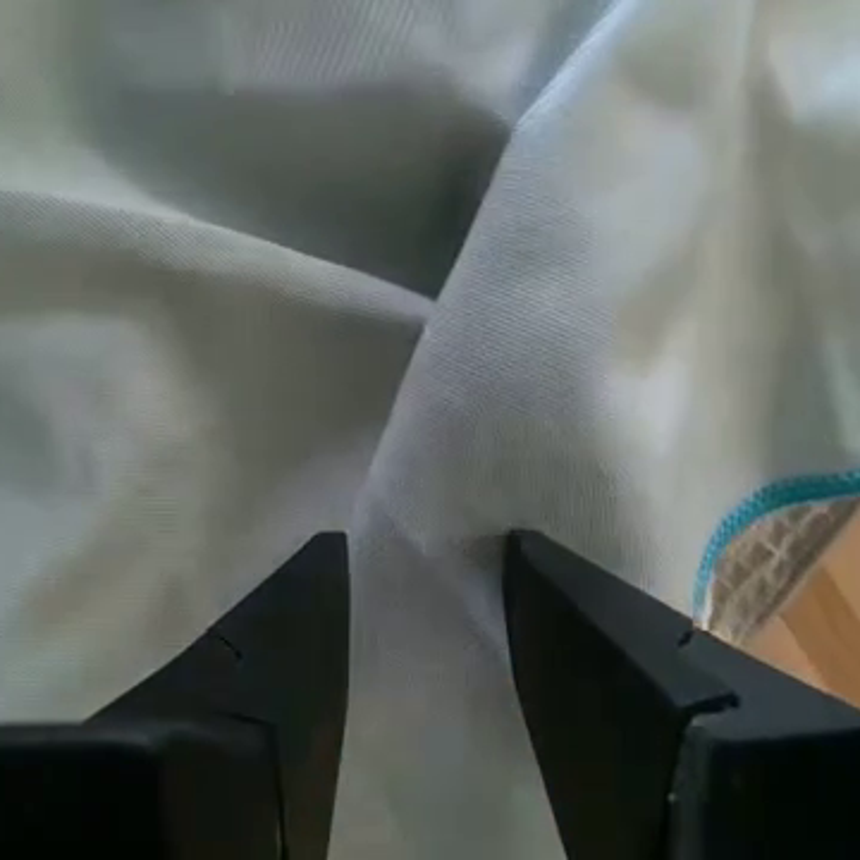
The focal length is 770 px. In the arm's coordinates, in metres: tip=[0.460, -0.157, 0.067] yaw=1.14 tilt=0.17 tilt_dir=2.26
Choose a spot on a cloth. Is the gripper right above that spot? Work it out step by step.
Cloth: at (106, 290)
Going straight down, the gripper lands at: (436, 555)
Error right in the picture ≈ -0.050 m
Error up in the picture ≈ 0.037 m
Picture right, in the arm's axes = (cos(yaw), sin(yaw)) = (cos(1.14), sin(1.14)) = (0.418, 0.909)
Picture up, in the arm's axes = (-sin(yaw), cos(yaw)) = (-0.909, 0.418)
Move = error right × picture right + error up × picture up = -0.050 × (0.418, 0.909) + 0.037 × (-0.909, 0.418) = (-0.055, -0.030) m
Goal = tip + move = (0.460, -0.157) + (-0.055, -0.030) = (0.405, -0.187) m
Length of the move = √((-0.055)² + (-0.030)²) = 0.063 m
Lined up (within 0.02 m)? 0.063 ≥ 0.02, so no
